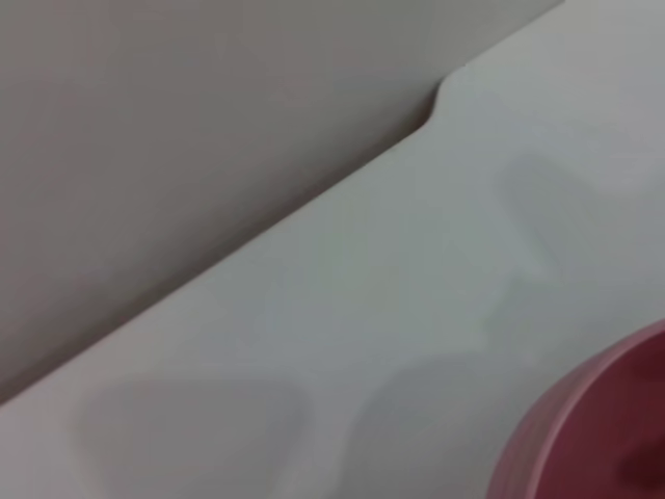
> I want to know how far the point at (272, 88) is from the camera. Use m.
0.330 m or so.
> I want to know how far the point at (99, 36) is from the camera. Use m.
0.241 m or so.
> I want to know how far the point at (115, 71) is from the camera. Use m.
0.257 m or so.
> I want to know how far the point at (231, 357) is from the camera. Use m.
0.322 m or so.
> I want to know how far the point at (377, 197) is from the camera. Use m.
0.386 m or so.
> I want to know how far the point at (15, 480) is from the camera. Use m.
0.285 m or so.
